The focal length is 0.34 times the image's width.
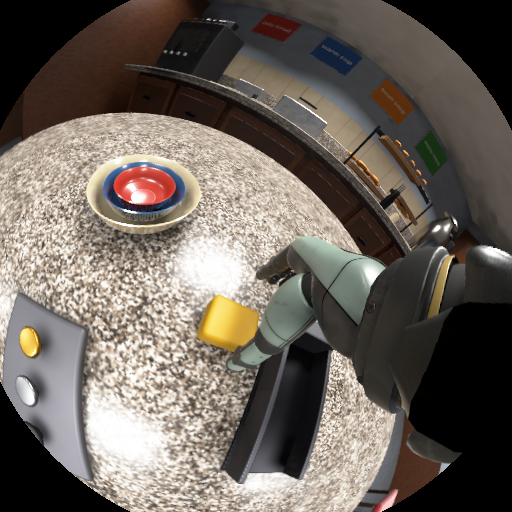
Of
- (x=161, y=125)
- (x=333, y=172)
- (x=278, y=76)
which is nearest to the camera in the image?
(x=161, y=125)

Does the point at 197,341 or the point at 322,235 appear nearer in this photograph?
the point at 197,341

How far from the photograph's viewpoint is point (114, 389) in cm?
10.5

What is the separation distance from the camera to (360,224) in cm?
173.1

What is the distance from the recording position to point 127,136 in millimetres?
348

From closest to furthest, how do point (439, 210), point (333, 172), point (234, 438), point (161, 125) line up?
point (234, 438)
point (161, 125)
point (333, 172)
point (439, 210)

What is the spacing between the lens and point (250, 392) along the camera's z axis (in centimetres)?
19.1

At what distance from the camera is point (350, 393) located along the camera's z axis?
0.873ft

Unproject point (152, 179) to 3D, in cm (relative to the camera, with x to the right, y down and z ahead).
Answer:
(-20.3, -15.0, 27.2)

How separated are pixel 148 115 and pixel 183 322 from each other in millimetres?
907

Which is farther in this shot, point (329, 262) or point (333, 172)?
point (333, 172)

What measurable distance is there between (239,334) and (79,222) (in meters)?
0.31

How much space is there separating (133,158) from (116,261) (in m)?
0.22

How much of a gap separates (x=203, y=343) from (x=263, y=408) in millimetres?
118

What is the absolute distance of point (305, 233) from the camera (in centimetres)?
54.3

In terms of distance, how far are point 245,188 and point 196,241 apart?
0.29 metres

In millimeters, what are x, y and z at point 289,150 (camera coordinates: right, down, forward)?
(340, -1072, 1498)

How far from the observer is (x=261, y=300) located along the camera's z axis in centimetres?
29.9

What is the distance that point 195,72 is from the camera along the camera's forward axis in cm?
105.8

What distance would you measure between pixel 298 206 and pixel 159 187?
518 mm

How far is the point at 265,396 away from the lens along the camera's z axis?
16.8 cm

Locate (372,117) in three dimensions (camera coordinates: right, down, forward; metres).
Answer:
(2.017, -2.398, 1.786)

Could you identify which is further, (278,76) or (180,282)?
(278,76)
